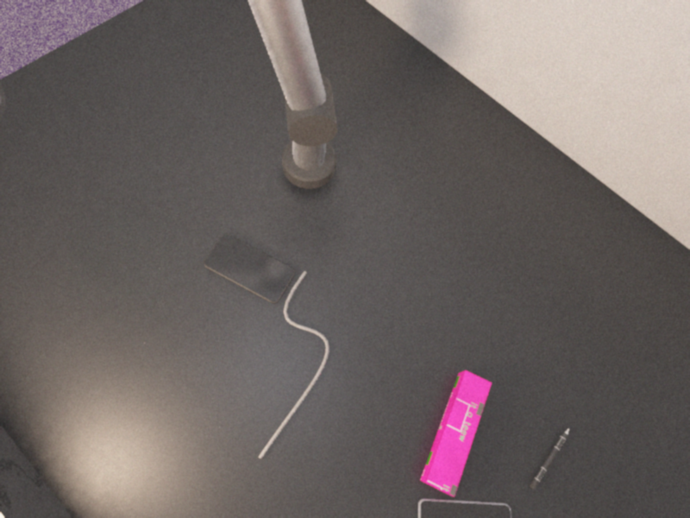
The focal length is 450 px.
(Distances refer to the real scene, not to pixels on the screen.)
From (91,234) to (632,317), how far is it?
1.028 metres

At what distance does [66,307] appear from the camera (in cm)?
77.0

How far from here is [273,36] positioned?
575 mm

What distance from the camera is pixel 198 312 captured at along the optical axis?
0.787 meters

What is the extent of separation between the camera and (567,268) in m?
0.883

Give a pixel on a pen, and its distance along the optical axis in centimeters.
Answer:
(548, 459), 74.2 centimeters

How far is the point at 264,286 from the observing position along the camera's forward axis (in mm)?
807

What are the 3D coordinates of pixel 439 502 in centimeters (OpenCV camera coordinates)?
(14.8, 38.3, 70.4)

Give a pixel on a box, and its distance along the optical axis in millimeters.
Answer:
[456,432], 715 millimeters

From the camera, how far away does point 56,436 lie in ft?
2.287

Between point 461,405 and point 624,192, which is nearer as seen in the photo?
point 461,405

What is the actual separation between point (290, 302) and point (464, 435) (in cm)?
36.6

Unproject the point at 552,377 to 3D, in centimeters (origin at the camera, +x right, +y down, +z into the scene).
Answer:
(37.1, 21.2, 80.1)

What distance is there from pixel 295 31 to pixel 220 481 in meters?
0.660

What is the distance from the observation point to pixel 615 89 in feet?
2.677

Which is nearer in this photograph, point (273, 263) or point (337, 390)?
point (337, 390)

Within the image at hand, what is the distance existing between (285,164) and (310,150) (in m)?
0.083

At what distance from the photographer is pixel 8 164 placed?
33.78 inches

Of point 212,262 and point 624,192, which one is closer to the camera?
point 212,262
